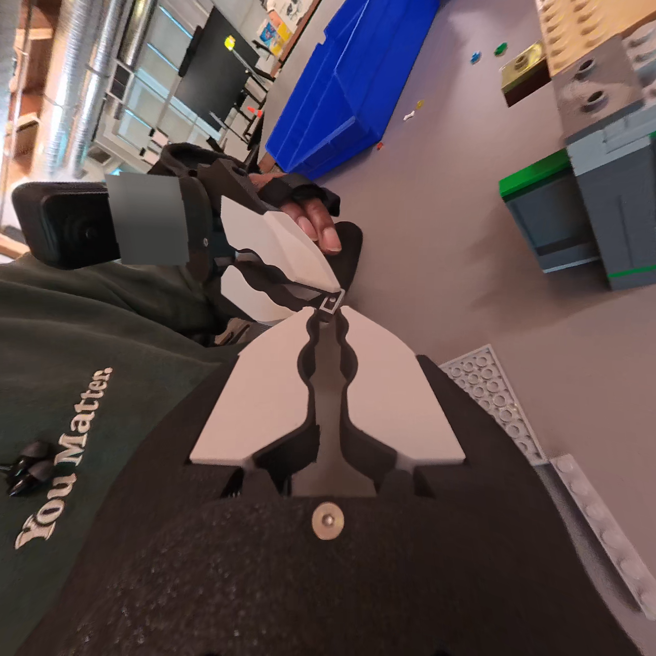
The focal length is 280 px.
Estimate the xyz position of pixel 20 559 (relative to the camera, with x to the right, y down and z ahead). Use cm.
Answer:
(-18.1, 13.6, 16.2)

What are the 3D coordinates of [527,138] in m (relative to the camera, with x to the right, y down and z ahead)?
(0.151, -0.144, 0.208)

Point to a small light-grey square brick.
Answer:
(333, 301)

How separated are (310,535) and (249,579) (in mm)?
11

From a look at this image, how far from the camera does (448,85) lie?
319 millimetres

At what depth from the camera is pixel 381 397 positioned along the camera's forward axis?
7.9 centimetres

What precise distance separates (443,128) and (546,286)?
230mm

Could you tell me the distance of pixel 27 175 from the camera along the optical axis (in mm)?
4275

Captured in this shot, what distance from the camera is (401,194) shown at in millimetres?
301

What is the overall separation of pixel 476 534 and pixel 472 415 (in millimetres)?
32

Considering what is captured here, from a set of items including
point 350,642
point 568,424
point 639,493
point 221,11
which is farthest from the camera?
point 221,11

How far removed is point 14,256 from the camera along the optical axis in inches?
140.95

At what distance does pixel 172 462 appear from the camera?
0.205 feet

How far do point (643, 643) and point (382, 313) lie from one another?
20.3 centimetres

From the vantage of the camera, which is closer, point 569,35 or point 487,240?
point 569,35

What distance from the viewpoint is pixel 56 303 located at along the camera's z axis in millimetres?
284

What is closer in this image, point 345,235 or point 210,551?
point 210,551

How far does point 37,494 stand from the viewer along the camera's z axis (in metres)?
0.184
